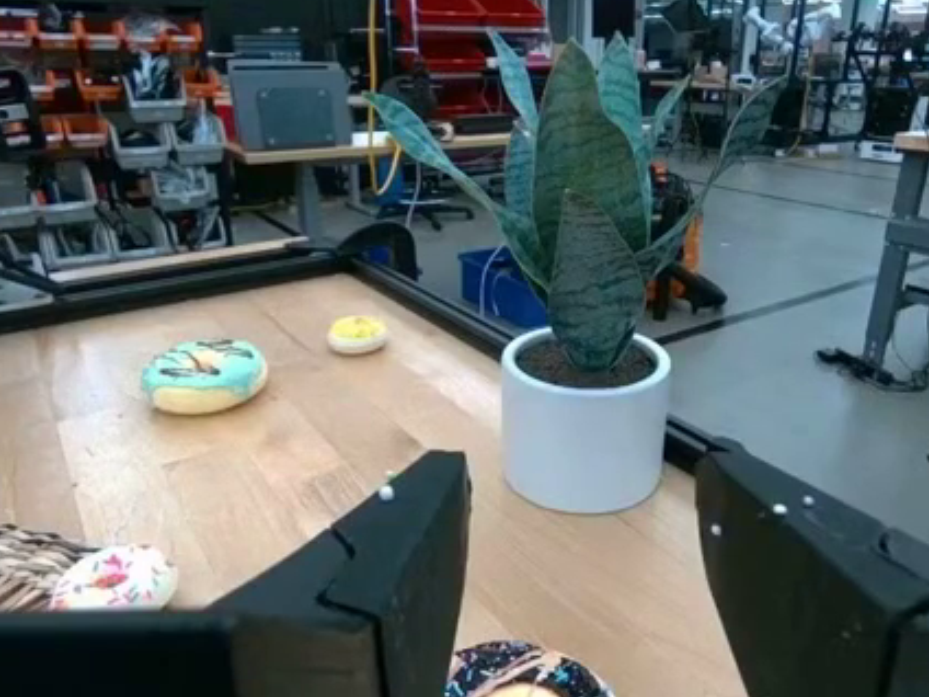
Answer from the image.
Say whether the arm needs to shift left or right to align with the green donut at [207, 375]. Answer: left
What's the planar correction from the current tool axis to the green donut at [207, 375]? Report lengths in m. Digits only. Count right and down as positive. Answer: [-0.221, 0.130]
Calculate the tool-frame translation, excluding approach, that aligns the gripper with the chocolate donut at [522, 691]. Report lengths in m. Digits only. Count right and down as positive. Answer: [-0.009, 0.139]
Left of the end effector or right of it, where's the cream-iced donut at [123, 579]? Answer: left
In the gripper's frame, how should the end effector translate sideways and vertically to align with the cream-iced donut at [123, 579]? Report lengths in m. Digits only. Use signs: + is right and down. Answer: [-0.178, 0.142]
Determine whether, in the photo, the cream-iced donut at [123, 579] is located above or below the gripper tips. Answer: below
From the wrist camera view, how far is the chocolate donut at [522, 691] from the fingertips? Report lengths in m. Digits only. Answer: 0.167
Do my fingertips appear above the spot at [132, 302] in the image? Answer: no
